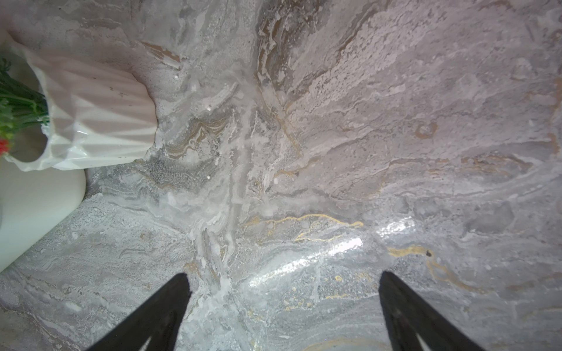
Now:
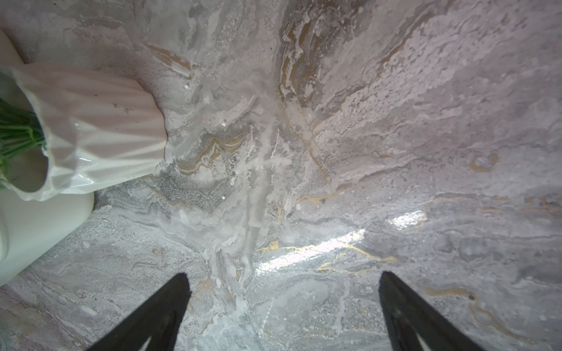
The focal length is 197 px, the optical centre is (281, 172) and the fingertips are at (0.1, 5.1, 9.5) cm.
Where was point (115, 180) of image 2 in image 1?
[108, 159]
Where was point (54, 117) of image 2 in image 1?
[57, 91]
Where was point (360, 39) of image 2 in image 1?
[321, 32]
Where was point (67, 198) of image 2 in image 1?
[61, 181]
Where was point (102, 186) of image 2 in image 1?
[95, 163]
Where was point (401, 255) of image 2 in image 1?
[366, 219]
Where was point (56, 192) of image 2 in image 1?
[53, 161]
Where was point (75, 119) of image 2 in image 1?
[76, 96]
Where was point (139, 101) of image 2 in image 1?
[133, 88]
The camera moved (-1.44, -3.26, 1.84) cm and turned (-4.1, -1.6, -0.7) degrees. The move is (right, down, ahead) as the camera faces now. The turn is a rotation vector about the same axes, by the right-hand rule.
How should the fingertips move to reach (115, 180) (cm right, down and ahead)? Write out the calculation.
In image 1: (108, 159)
Lens distortion: small
Corrected for the turn = (108, 159) rotated by (4.1, 1.6, 0.7) degrees = (117, 143)
Shift in y = 143 - 180 = -37 px
Pixels from centre = 143 - 172 = -29 px
Depth = (focal length × move down - pixels from centre × move ahead) / shift = (197 × (-3.26) - (-29) × 1.84) / (-37) = (-642.22 - (-53.36)) / (-37) = -588.86 / (-37) = 15.9 cm
Right of the camera = (x - centre x) × depth / focal length = (115 - 281) × 15.9 / 197 = -13.4 cm
Down from the camera = (y - centre y) × depth / focal length = (180 - 172) × 15.9 / 197 = 0.6 cm
From the fingertips = (right, down, depth) - fingertips = (-13.4, 0.6, 15.9) - (0.1, 5.1, 9.5) = (-13.5, -4.5, 6.4) cm
Between the fingers? no
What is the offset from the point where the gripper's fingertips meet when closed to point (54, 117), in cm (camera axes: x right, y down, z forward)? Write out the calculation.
In image 1: (57, 91)
Lens distortion: small, but non-square pixels can throw off triangulation
Estimated depth ≈ 11.6 cm
Right of the camera ≈ -13.4 cm
Down from the camera ≈ -3.0 cm
From the fingertips = (right, down, depth) - fingertips = (-13.4, -3.0, 11.6) - (0.1, 5.1, 9.5) = (-13.5, -8.1, 2.1) cm
Between the fingers? no
